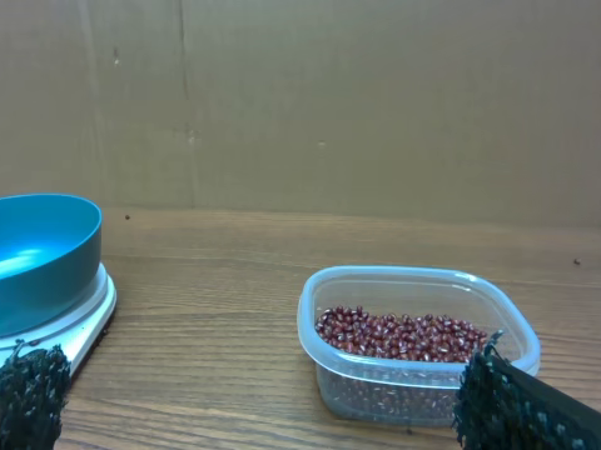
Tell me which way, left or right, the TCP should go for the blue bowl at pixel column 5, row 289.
To line up with the blue bowl at pixel column 5, row 289, the gripper must shift left.
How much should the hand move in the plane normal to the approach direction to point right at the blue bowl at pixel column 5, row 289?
The in-plane displacement from the gripper axis to the blue bowl at pixel column 5, row 289 amounts to 0.187 m to the left and 0.091 m down.
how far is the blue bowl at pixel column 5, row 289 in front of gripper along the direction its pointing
Moving straight along its axis, the tool tip reaches the level of the blue bowl at pixel column 5, row 289 after 0.168 m.
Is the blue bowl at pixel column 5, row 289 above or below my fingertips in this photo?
The blue bowl at pixel column 5, row 289 appears above the fingertips in the photo.
